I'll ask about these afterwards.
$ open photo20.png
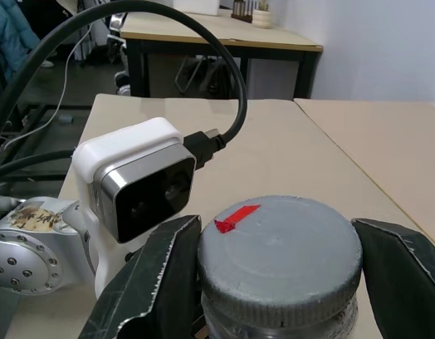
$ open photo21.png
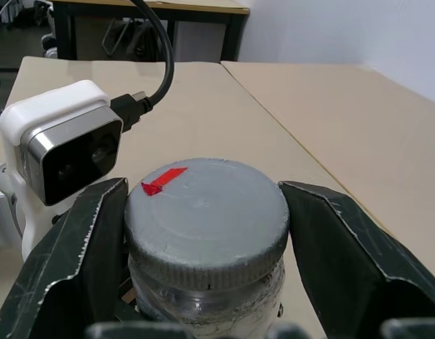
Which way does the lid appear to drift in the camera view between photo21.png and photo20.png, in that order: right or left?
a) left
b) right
b
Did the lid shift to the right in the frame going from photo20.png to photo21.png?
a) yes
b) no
b
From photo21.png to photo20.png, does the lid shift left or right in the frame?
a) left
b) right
b
